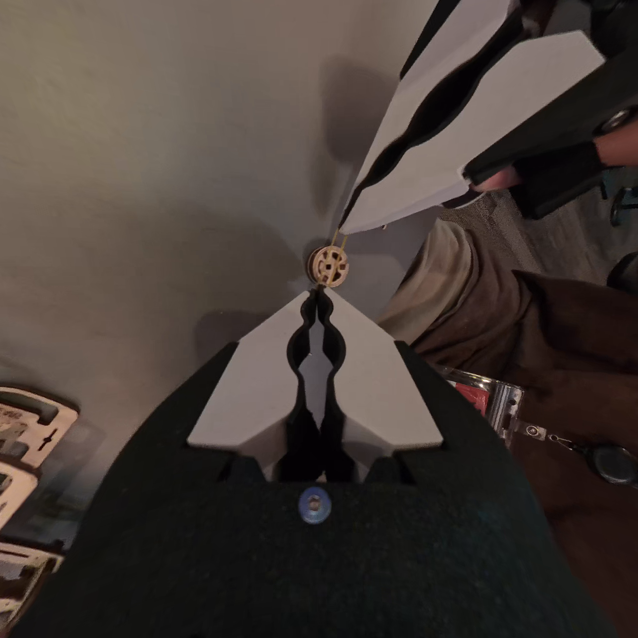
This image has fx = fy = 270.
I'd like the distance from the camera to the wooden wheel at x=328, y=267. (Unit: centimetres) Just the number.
16.2
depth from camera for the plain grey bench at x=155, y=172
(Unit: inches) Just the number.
4.8
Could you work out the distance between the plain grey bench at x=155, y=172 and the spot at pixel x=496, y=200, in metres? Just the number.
1.539
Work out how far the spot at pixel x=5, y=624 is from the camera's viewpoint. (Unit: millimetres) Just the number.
100
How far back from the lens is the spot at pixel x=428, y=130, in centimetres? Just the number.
11.8
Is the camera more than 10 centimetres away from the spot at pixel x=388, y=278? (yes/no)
Yes.
